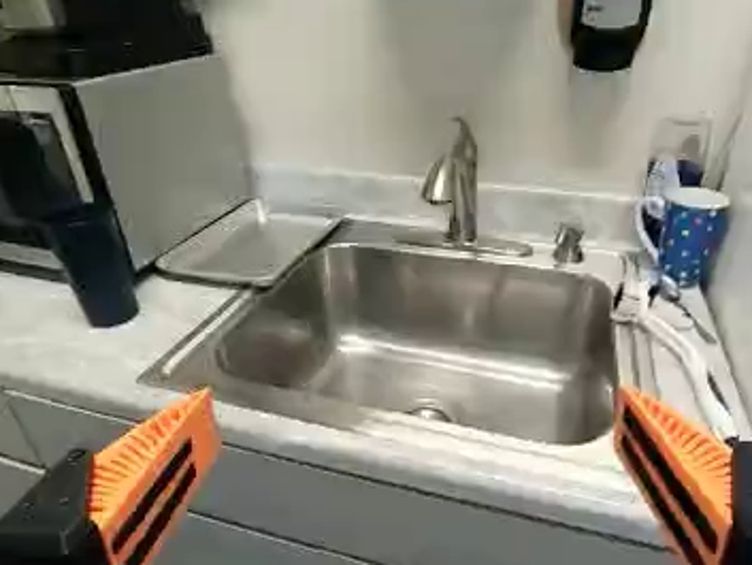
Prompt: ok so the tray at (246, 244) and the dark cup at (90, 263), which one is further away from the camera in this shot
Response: the tray

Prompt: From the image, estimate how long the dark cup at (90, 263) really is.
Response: approx. 17cm

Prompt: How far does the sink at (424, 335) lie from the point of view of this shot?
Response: approx. 96cm

